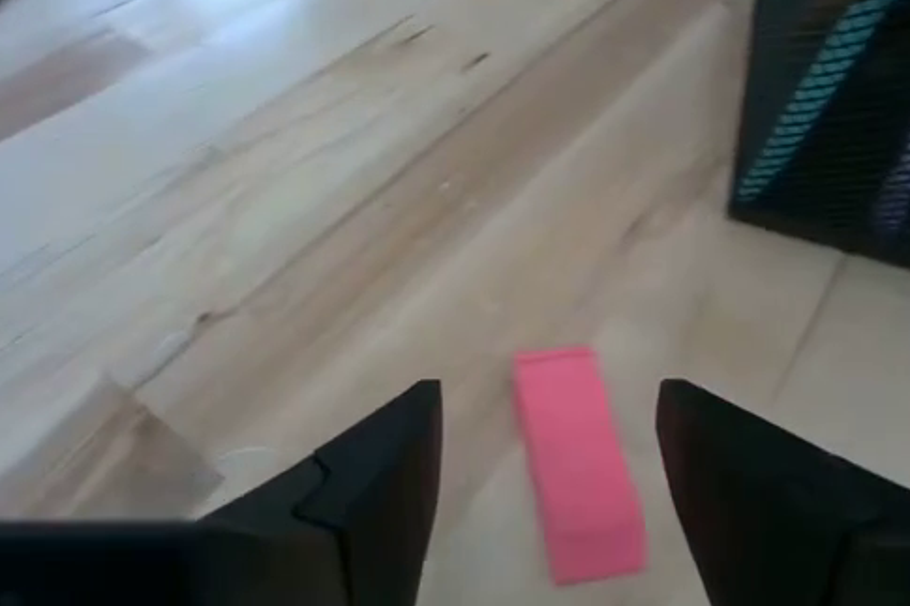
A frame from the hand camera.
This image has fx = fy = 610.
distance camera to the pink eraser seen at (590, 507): 13.0 centimetres
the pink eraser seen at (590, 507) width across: 2.1 centimetres
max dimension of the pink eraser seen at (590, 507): 5.3 centimetres
